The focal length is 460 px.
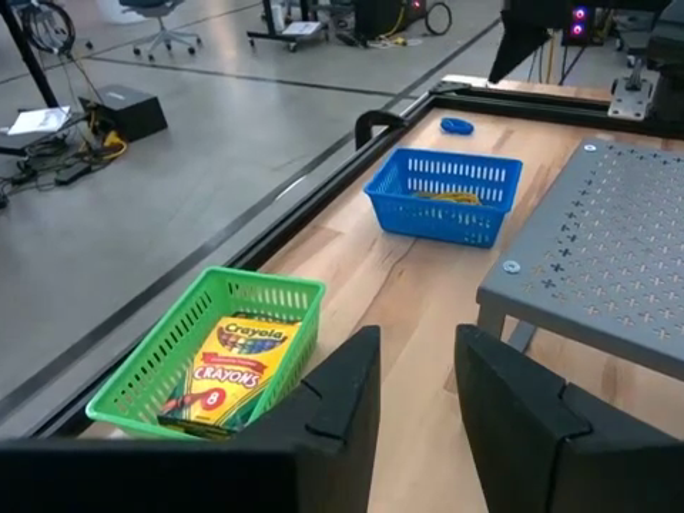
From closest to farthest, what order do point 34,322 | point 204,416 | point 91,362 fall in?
point 204,416
point 91,362
point 34,322

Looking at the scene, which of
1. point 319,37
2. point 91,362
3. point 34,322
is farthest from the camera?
point 319,37

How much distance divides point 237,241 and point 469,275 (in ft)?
5.539

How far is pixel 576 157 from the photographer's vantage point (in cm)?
34.1

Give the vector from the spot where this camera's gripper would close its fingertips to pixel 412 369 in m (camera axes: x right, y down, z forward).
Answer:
(0.039, 0.072, 0.263)

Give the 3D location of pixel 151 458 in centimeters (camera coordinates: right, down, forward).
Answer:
(-1.4, 1.5, 3.6)

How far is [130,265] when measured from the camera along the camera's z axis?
6.539 feet

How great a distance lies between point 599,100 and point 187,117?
3.016 meters

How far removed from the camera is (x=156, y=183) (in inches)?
101.32

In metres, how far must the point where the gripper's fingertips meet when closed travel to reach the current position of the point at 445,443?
0.242

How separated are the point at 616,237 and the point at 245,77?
3.950 metres

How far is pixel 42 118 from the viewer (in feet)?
10.015

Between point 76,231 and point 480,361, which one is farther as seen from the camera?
point 76,231

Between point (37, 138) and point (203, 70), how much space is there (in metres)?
1.577

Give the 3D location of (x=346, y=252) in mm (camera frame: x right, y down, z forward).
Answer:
(6, -4, 501)

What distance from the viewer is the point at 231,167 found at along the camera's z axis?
102.97 inches

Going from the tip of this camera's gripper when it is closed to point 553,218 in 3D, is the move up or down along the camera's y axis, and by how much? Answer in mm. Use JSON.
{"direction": "up", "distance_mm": 44}

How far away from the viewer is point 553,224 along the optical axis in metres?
0.276

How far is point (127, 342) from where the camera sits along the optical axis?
64.54 inches

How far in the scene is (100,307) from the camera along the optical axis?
5.926ft

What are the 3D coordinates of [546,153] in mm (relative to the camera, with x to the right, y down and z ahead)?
(292, -148, 638)

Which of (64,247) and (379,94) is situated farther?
(379,94)

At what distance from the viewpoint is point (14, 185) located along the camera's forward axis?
2724 millimetres

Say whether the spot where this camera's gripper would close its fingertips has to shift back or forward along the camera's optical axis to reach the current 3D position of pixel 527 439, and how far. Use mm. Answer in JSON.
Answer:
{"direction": "back", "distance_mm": 42}

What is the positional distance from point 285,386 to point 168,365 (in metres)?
0.091

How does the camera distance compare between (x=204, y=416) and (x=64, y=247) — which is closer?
(x=204, y=416)

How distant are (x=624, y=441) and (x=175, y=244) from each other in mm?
2160
